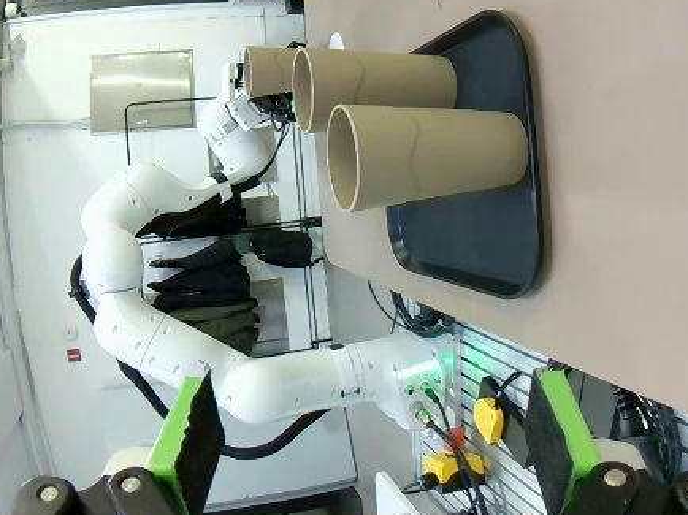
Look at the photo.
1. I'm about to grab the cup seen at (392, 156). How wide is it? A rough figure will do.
7 centimetres
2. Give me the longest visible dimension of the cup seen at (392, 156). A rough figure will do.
17 centimetres
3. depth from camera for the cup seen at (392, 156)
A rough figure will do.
43 centimetres
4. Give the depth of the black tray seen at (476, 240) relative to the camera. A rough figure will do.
59 centimetres
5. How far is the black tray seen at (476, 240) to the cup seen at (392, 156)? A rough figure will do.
20 centimetres
